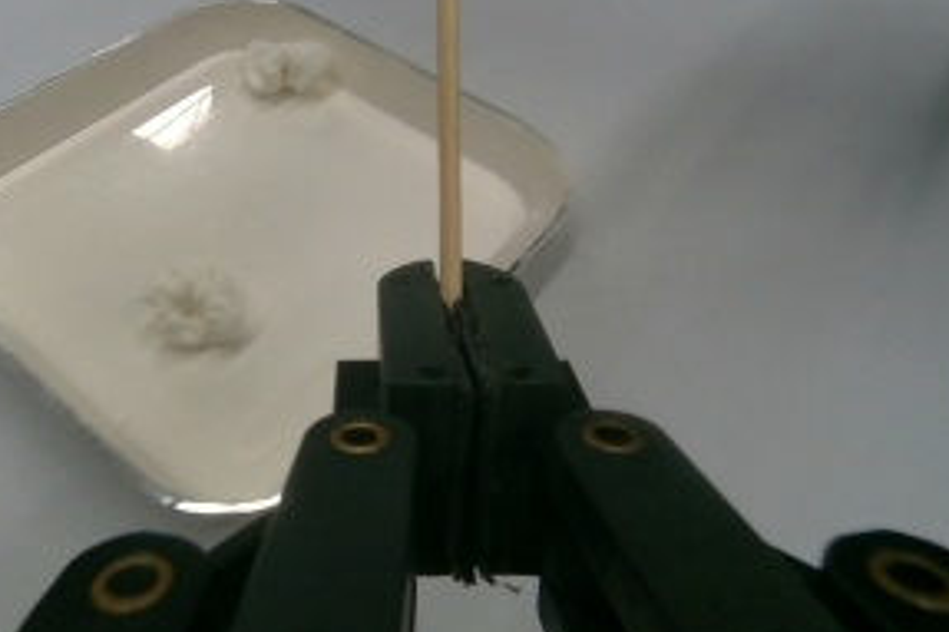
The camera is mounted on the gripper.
> Tell me the distance between the tray near [143, 173] and the small fluffy white ball near [193, 299]. A rough figure will do. Tell me briefly.
Roughly 6 centimetres in a straight line.
> How far off is the tray near [143, 173] from whoever took this picture? A rough figure will do. Answer in a sentence.
It's 22 centimetres away.
> Not the length, the width: how wide is the small fluffy white ball near [193, 299]? A rough figure will do. Tell me briefly.
The small fluffy white ball near [193, 299]: about 2 centimetres.
